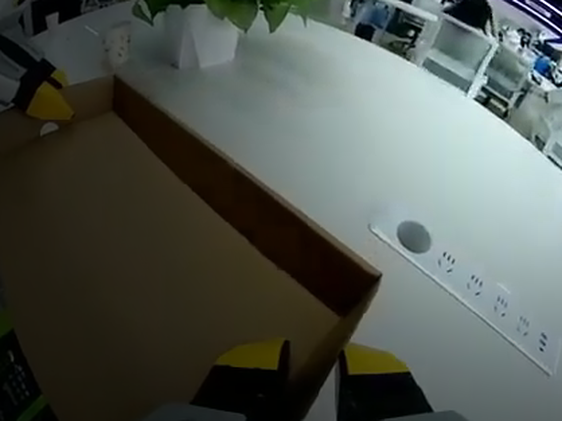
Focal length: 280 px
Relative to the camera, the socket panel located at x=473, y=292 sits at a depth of 9 in.
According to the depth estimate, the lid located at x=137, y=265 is 6 in from the camera.
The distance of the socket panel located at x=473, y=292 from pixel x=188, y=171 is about 11 in.
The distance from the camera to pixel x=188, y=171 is 7 in.
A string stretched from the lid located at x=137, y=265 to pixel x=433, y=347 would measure 9 in.
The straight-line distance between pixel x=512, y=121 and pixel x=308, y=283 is 114 in.
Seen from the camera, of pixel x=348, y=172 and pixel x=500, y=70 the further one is pixel x=500, y=70.
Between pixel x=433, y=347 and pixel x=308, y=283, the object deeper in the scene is pixel x=433, y=347.
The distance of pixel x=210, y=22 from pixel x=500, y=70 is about 108 in.
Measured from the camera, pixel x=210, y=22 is 15 in away.
